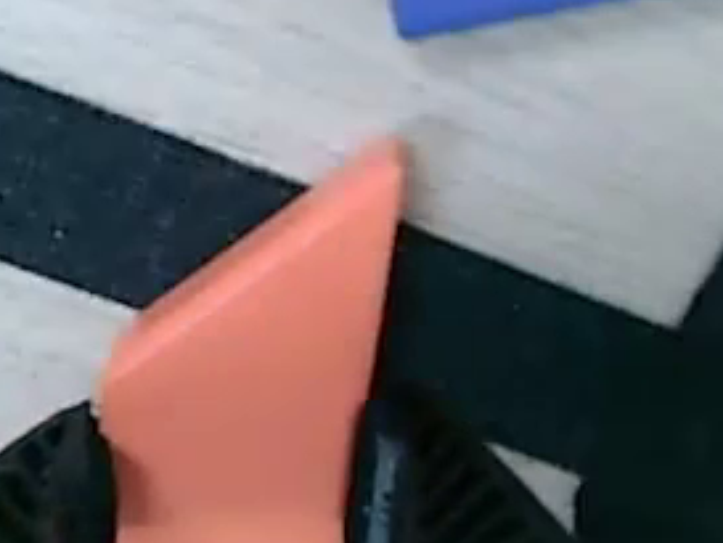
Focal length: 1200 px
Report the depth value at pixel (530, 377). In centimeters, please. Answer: 12.1 cm
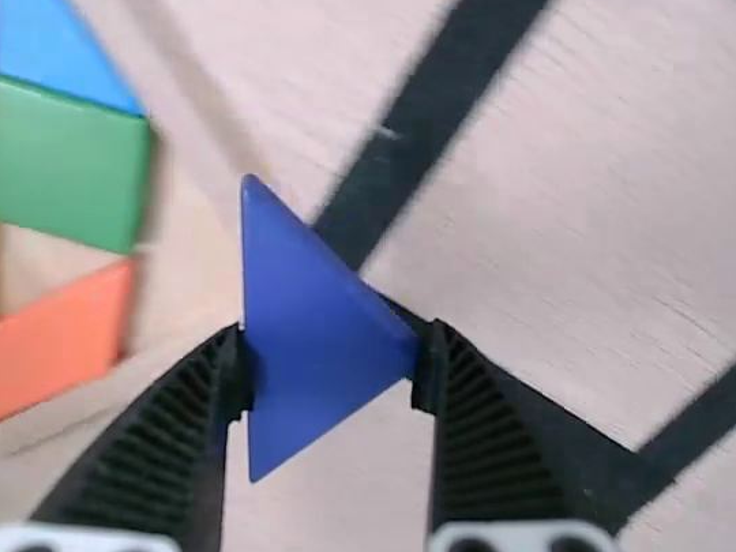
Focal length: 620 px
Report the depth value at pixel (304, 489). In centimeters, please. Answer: 19.8 cm
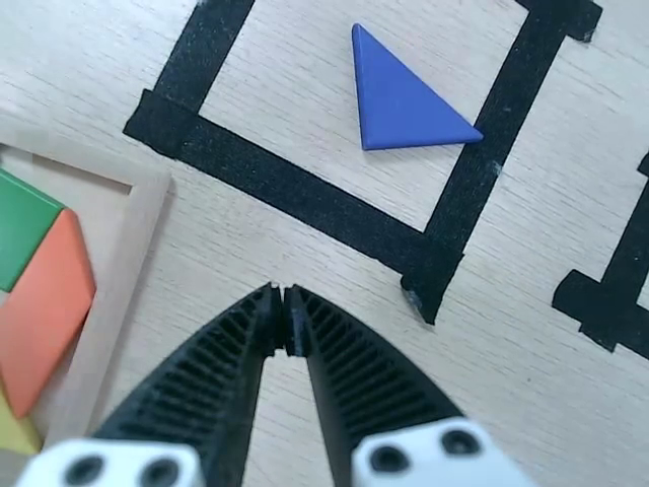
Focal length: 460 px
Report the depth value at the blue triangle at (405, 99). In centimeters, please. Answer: 17.7 cm
